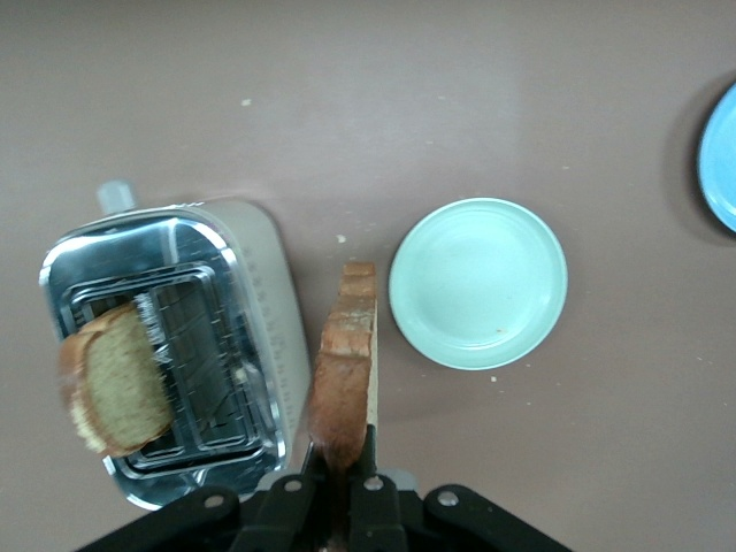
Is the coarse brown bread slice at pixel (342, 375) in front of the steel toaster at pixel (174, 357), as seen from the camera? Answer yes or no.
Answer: yes
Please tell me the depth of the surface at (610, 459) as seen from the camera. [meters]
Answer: 0.575 m
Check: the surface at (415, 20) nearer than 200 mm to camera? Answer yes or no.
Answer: no
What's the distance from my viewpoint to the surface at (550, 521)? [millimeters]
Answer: 594 mm
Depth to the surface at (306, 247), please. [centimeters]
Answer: 50.9 cm
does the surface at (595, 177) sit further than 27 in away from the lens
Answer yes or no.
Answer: no
